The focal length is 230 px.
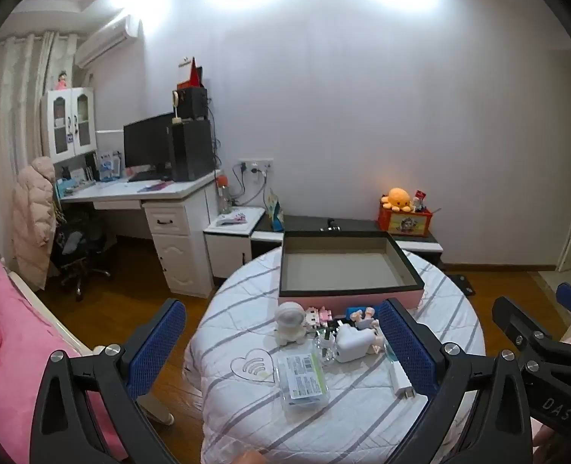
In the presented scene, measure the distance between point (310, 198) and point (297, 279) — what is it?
1.125m

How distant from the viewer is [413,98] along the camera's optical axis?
1.156 meters

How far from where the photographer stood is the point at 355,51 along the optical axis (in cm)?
109.6

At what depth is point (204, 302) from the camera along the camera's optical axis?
1405 mm

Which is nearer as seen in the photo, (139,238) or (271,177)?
(271,177)

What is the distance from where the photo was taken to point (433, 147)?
1.262 m

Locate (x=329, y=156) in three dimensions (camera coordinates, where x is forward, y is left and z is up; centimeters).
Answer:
(142.5, -28.5, 48.5)

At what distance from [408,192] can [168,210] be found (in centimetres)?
151.2

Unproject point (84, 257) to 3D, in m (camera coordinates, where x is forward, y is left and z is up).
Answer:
(1.278, 1.530, -0.194)

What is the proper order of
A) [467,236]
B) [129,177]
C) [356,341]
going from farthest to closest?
[129,177] > [467,236] > [356,341]

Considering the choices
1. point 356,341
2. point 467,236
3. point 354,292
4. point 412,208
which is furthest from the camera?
point 467,236

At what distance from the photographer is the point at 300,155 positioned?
1.453 metres

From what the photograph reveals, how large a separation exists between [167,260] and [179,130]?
79.0cm

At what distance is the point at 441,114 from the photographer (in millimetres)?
1152

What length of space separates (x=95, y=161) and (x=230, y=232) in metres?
1.755

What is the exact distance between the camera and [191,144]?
122.8 centimetres

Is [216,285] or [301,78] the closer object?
[301,78]

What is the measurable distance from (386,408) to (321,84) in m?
1.538

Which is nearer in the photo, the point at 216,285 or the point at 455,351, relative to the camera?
the point at 455,351

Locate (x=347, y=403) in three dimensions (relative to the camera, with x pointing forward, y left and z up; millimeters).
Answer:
(243, -85, -230)

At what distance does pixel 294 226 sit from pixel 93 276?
181.2cm

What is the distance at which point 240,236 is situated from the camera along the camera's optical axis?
1331mm

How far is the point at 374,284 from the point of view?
18.57 inches
